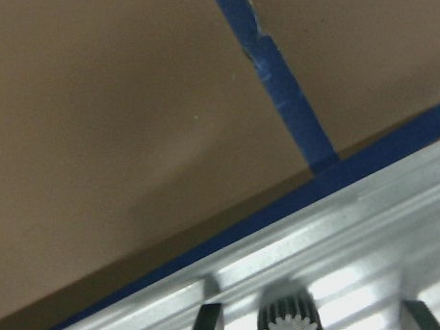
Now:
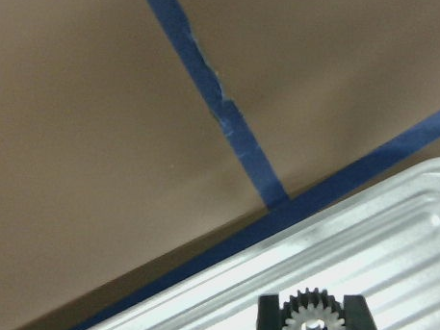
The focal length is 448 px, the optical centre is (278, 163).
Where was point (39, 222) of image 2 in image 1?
[36, 186]
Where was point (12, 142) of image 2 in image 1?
[4, 88]
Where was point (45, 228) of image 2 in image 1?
[43, 193]
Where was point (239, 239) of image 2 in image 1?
[276, 210]
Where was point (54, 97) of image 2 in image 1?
[54, 33]
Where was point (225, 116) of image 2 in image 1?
[261, 56]
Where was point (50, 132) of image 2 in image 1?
[49, 75]
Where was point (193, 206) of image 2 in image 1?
[220, 168]
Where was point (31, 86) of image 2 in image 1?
[27, 18]
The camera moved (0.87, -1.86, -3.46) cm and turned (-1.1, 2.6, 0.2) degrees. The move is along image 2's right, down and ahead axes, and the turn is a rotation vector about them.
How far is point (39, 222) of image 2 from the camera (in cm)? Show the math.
In image 1: (36, 186)
Lens distortion: small
With the camera's turn undone = (36, 186) rotated by (1.1, -2.6, -0.2) degrees = (9, 179)
Parallax in y = 179 - 222 = -43 px
Pixels from centre = 179 - 163 = 16 px
Depth = (focal length * move down - pixels from centre * move ahead) / parallax = (448 * (-1.86) - 16 * (-3.46)) / (-43) = (-833.28 - (-55.36)) / (-43) = -777.92 / (-43) = 18.1 cm
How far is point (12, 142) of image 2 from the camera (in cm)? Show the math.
In image 1: (4, 88)
Lens distortion: small
With the camera's turn undone = (4, 88) rotated by (1.1, -2.6, -0.2) degrees = (-26, 78)
Parallax in y = 78 - 142 = -64 px
Pixels from centre = 78 - 163 = -85 px
Depth = (focal length * move down - pixels from centre * move ahead) / parallax = (448 * (-1.86) - (-85) * (-3.46)) / (-64) = (-833.28 - 294.1) / (-64) = -1127.38 / (-64) = 17.6 cm
